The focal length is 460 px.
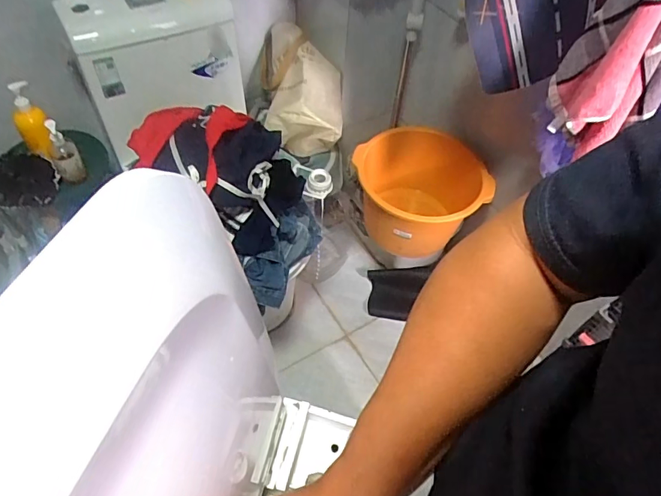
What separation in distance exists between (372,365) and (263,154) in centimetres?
75.3

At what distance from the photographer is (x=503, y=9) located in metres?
0.694

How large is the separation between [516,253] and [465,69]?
2.763ft

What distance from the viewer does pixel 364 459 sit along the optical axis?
0.298 meters

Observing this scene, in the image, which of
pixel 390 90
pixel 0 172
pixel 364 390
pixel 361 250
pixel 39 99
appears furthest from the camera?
pixel 361 250

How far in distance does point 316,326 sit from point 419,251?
0.375 metres

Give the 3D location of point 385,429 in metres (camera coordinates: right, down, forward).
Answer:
(0.037, 0.119, 0.303)

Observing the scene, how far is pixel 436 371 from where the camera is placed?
1.009 ft

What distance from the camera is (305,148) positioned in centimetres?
123.5

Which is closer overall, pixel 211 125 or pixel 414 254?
pixel 211 125

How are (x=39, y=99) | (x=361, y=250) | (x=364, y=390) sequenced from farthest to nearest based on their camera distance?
(x=361, y=250) > (x=364, y=390) > (x=39, y=99)

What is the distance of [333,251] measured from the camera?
1.422 m

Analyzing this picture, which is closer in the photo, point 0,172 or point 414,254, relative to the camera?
point 0,172

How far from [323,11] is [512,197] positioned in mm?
678

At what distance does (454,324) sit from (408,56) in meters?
0.949

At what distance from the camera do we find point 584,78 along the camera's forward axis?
703 millimetres

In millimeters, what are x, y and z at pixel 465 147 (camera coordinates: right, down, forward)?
(358, -266, 1222)

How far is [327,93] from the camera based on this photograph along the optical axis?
1.128m

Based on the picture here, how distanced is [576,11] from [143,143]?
757 mm

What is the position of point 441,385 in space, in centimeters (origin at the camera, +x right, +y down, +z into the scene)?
(7.3, 9.1, 30.5)

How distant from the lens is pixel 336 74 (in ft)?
3.666

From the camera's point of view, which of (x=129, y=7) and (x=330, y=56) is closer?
(x=129, y=7)

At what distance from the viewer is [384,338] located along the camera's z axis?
138.3 cm
